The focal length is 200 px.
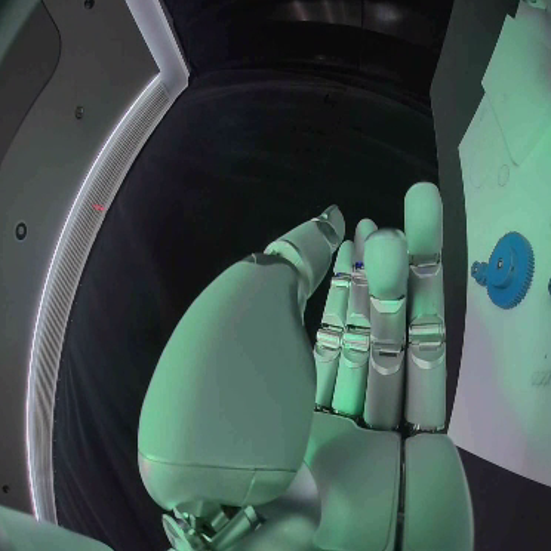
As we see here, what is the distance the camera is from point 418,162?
68.5 centimetres

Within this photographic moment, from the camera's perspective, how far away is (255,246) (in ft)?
2.368

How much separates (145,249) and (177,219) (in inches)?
8.00

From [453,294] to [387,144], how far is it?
29.96 inches

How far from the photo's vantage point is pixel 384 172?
701 millimetres

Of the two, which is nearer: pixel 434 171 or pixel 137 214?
pixel 434 171

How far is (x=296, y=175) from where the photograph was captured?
782 millimetres

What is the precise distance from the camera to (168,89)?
1307 millimetres

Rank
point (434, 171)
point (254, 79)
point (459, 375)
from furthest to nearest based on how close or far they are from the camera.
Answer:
point (254, 79) → point (434, 171) → point (459, 375)

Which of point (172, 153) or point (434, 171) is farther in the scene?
point (172, 153)

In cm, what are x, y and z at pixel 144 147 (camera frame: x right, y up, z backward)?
(-98.7, 77.6, -124.0)

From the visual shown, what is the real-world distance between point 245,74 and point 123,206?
3.526 feet

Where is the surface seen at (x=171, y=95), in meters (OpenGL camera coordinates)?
(-0.894, 1.218, -1.344)

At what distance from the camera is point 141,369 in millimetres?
703

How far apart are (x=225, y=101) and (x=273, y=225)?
893 millimetres

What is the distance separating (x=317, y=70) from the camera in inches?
40.01

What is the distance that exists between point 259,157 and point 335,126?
1.216 ft

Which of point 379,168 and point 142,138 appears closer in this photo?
point 379,168

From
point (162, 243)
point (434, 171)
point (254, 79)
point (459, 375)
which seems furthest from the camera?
point (254, 79)

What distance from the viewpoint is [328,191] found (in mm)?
725

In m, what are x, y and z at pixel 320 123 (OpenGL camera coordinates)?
(0.203, 0.583, -0.851)

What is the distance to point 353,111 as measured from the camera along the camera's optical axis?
2.757 feet

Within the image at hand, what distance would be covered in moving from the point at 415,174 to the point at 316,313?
0.631 metres
